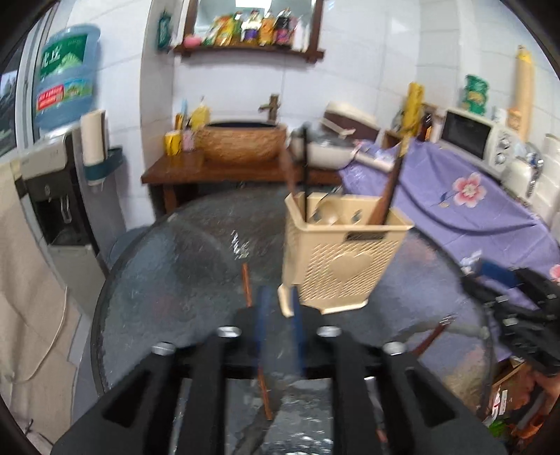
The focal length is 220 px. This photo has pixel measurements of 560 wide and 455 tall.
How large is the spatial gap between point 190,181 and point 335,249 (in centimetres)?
66.3

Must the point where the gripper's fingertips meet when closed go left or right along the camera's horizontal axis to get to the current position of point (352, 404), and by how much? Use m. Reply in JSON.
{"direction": "right", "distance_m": 0.019}

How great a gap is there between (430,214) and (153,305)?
0.907 m

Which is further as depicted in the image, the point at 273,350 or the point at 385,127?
the point at 385,127

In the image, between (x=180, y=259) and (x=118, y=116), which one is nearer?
(x=180, y=259)

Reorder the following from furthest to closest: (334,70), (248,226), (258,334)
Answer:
1. (334,70)
2. (248,226)
3. (258,334)

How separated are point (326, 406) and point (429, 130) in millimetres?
1265

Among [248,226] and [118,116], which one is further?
[118,116]

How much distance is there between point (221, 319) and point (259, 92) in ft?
3.601

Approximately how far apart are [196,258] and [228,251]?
6.1 cm

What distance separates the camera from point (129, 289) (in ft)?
0.927

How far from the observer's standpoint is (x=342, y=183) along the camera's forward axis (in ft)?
2.703

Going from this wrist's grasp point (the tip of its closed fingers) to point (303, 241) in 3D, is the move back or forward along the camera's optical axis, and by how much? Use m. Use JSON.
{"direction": "forward", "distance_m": 0.074}

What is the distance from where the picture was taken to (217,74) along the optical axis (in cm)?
84.5

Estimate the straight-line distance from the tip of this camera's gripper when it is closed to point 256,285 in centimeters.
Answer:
20.9

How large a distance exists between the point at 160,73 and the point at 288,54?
0.648m

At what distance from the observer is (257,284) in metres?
0.333

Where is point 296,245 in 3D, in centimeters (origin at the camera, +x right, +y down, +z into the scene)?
(1.7, 1.0, 21.6)

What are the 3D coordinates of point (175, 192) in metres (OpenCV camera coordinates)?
(-0.410, -0.169, 0.766)

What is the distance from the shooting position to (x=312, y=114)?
106.2 cm

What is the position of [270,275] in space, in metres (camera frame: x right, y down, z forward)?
(-0.016, 0.067, 0.352)

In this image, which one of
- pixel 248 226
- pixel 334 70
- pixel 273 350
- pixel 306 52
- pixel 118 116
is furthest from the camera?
pixel 334 70

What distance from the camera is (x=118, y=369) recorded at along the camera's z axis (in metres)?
0.174

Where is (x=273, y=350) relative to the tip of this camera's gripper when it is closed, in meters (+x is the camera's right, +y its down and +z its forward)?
(-0.007, 0.111, 0.113)

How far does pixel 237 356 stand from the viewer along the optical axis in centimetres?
6.4

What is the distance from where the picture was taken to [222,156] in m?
0.751

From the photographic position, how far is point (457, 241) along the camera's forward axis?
1.968 ft
